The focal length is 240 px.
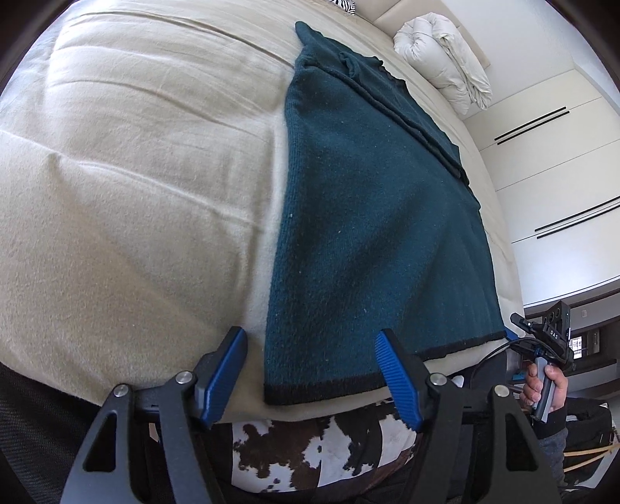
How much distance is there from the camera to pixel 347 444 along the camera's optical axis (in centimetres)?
18.4

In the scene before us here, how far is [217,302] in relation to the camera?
0.324 ft

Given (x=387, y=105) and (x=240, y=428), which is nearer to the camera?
(x=240, y=428)

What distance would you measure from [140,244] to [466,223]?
43.6 cm

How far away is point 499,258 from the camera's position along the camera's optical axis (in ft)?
1.667

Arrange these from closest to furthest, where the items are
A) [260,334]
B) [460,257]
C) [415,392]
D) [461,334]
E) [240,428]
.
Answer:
[415,392]
[260,334]
[240,428]
[461,334]
[460,257]

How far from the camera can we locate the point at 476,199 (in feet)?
1.369

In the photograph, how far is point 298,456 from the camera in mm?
160

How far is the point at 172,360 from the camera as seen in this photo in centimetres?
8.0

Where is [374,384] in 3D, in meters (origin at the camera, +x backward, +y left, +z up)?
(-0.140, -0.043, -0.077)

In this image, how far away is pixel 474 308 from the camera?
0.271 metres

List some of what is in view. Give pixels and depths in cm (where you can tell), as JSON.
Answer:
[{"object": "dark teal knit sweater", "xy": [368, 216], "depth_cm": 17.5}, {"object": "cowhide rug", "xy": [310, 450], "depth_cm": 16.7}, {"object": "beige bed cover", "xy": [135, 173], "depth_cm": 8.6}, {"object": "rolled white duvet", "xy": [446, 57]}]

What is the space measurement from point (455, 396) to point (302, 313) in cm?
8.4

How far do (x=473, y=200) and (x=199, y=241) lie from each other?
1.686 feet

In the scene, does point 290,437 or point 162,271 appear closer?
point 162,271

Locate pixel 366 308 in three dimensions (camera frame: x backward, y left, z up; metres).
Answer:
(-0.151, -0.037, -0.026)

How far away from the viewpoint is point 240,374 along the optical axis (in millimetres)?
99

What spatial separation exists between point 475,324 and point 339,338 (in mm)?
250
